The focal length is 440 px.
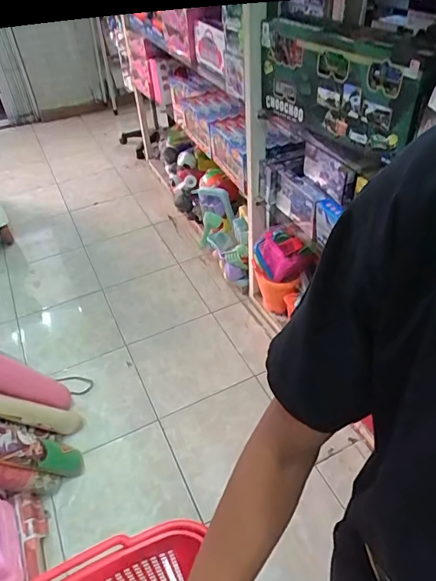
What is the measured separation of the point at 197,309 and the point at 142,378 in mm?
410

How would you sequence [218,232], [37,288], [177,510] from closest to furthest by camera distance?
1. [177,510]
2. [218,232]
3. [37,288]

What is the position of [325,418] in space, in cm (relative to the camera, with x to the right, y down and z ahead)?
(9.0, 10.7, 36.5)

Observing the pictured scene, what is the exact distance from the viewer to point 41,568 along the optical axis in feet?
3.88

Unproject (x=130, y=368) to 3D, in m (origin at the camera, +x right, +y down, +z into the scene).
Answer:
(-0.342, 0.302, 1.718)

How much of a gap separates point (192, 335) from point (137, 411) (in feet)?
1.30

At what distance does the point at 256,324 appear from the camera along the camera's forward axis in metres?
1.80

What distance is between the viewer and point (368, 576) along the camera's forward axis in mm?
449

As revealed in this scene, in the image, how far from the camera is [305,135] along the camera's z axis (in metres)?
1.25

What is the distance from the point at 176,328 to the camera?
6.155 ft

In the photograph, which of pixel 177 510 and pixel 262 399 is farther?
pixel 262 399

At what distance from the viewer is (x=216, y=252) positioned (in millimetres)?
2000

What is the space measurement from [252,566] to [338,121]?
3.355 ft

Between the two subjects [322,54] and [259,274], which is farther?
[259,274]

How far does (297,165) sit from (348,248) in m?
1.26

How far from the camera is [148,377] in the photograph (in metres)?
1.68

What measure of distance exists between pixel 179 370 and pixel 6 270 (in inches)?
46.49

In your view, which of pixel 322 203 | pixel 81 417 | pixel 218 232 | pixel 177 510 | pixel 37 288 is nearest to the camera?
pixel 322 203

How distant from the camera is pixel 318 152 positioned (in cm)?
131.8

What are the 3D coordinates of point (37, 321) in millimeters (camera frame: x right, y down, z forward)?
(-769, 135, 1894)

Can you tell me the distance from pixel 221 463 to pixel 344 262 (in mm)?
1277

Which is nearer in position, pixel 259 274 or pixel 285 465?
pixel 285 465

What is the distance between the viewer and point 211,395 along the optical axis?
1.60m
